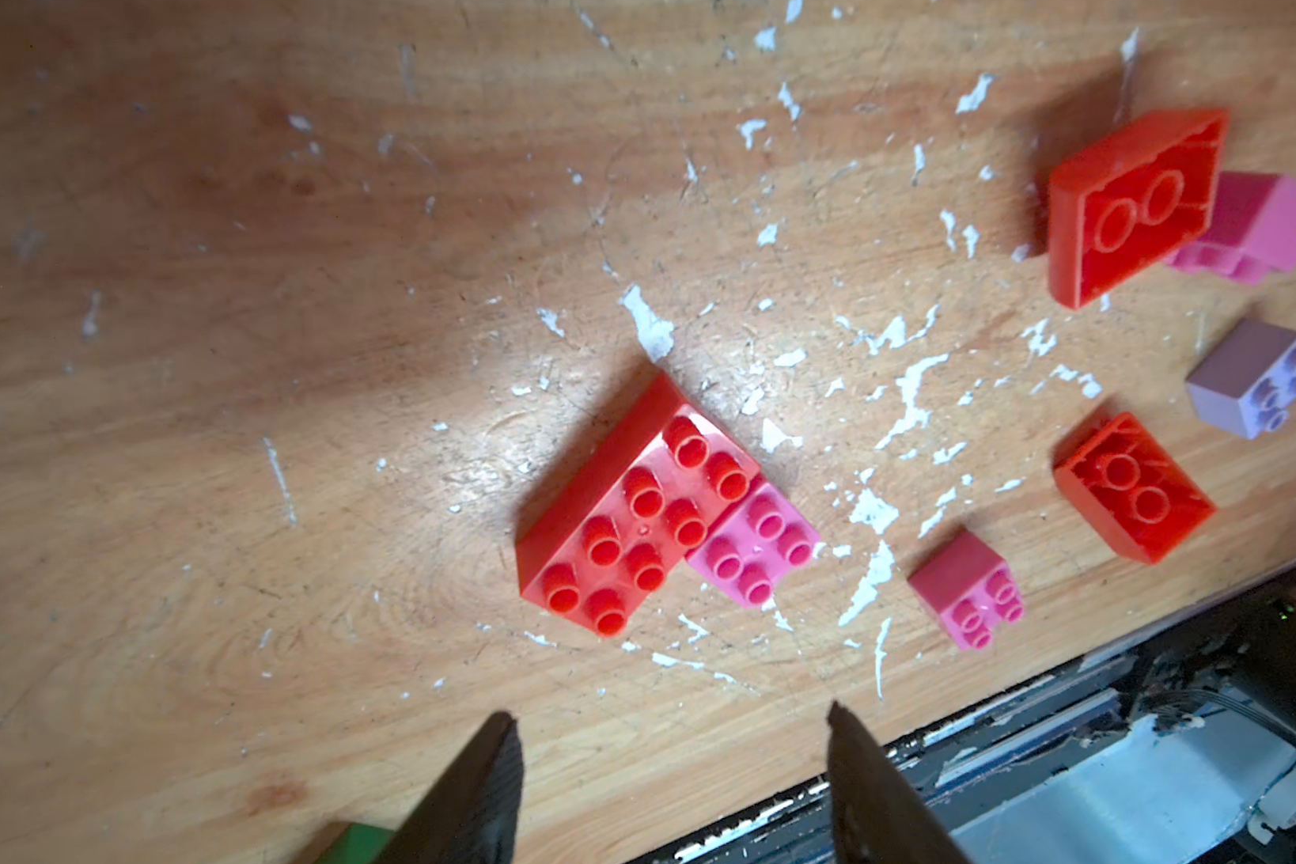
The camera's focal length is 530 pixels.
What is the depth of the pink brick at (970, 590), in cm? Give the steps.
Actual span ≈ 3.6 cm
Edge pixels: (938, 552), (999, 625)
Apparent span = √((999 - 938)² + (625 - 552)²) = 95 px
Distance = focal length × actual span / apparent span = 530 × 3.6 / 95 = 20.1 cm
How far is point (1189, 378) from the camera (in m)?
0.219
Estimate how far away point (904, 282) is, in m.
0.154
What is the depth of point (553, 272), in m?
0.122
